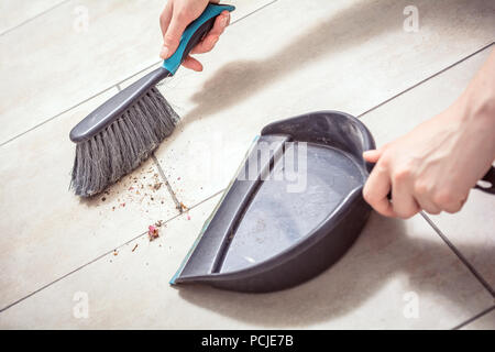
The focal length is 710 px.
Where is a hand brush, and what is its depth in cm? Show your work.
Pixel: (132, 120)
Edges: (75, 193), (222, 6)
Apparent size = √((222 - 75)² + (193 - 6)²) = 238 px
True size ≈ 26.0 cm
Depth = focal length · true size / apparent size = 710 · 26.0 / 238 = 77.6 cm
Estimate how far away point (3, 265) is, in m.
0.775
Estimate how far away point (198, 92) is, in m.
0.841
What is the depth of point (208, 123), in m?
0.810
